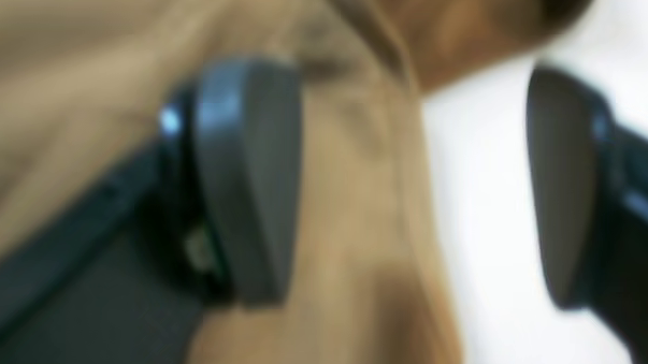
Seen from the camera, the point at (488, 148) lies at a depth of 19.4 cm.
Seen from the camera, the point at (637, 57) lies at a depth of 20.0 cm.
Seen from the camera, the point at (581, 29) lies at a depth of 19.9 cm.
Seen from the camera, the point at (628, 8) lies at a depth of 20.4 cm.
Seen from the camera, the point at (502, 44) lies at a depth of 19.0 cm.
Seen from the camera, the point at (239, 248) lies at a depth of 9.4 cm.
